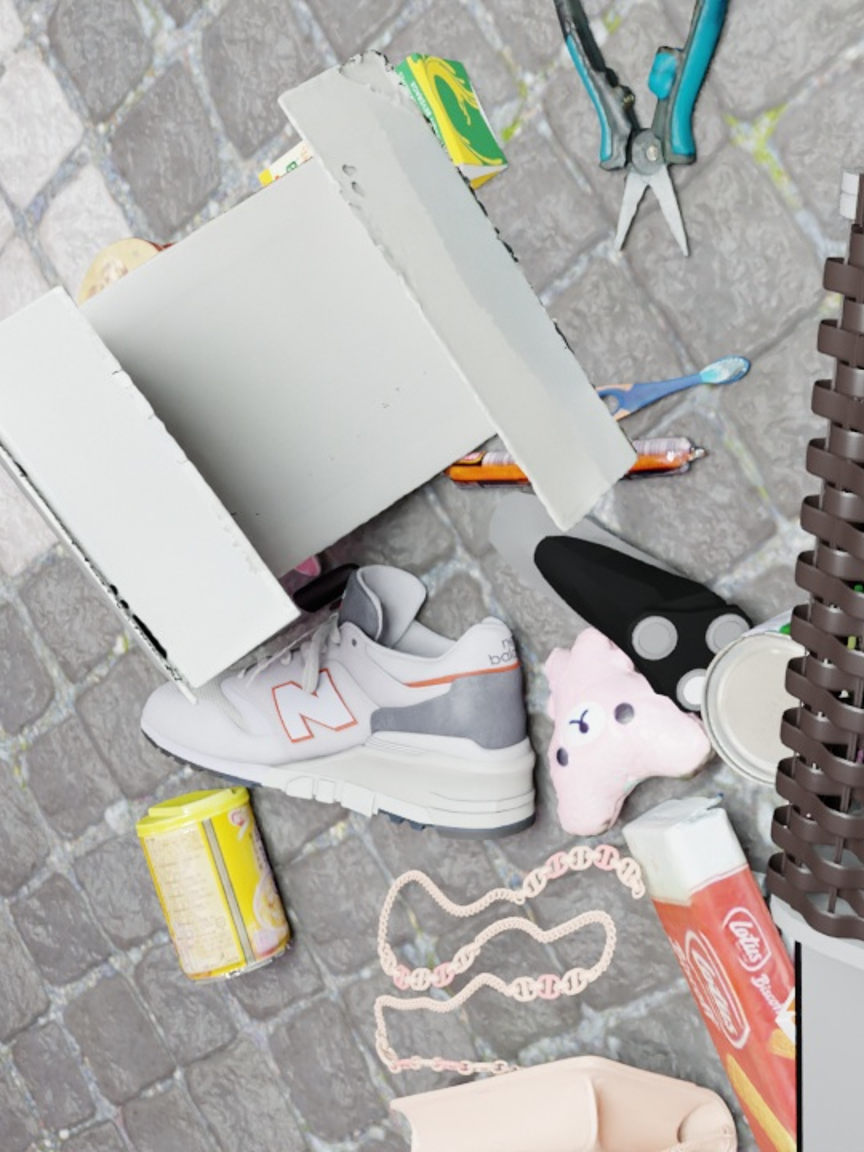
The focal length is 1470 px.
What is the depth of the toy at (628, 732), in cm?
73.5
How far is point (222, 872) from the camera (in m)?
0.850
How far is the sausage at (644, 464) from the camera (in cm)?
73.7
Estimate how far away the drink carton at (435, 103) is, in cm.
74.6
